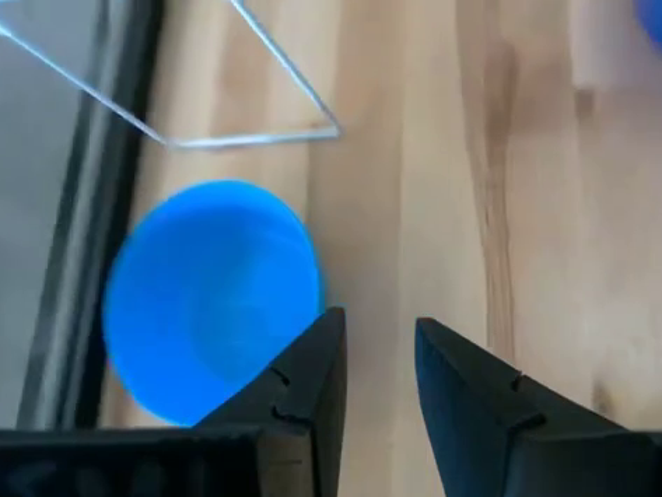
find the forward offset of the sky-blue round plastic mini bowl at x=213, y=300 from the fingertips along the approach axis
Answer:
14.7 cm
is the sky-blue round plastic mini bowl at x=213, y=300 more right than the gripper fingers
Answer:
no
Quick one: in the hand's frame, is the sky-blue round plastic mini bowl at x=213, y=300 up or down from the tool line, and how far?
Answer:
6.1 cm down
